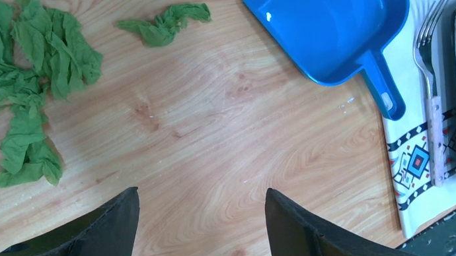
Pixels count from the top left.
Is the blue plastic dustpan further left than the gripper is? (Y/N)
N
From the tips of the fingers, how far forward along the approach axis is the blue plastic dustpan? Tell me briefly.
Approx. 18.1 centimetres.
